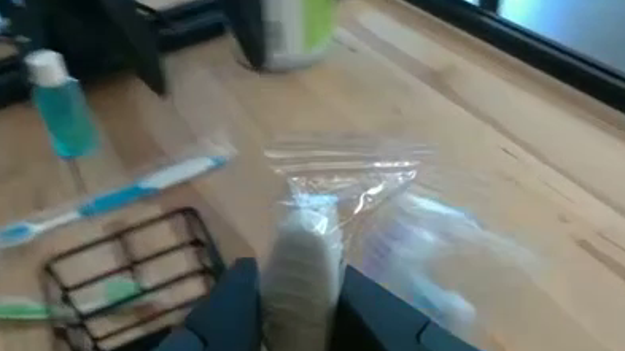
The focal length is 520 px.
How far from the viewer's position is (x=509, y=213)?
1.208ft

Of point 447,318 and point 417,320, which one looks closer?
point 417,320

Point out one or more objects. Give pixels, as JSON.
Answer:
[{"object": "clear plastic wrapper", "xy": [302, 266]}]

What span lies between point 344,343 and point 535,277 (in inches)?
11.02

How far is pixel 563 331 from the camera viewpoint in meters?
0.302

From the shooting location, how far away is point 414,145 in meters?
0.425

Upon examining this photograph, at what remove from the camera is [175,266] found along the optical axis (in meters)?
0.336

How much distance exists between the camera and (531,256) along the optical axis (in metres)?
0.340

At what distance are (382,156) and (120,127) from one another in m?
0.235

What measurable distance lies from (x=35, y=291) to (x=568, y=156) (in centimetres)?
39.3

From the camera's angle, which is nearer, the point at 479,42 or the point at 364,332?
the point at 364,332

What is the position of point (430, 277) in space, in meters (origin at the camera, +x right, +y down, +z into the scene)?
(0.071, 0.063, 0.329)

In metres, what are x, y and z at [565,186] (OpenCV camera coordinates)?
(0.175, 0.008, 0.387)

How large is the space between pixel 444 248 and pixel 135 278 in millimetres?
202

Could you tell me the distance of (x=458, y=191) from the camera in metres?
0.385

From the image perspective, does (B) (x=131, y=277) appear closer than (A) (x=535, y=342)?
No

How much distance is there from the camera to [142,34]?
189mm

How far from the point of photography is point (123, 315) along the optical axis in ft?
1.005
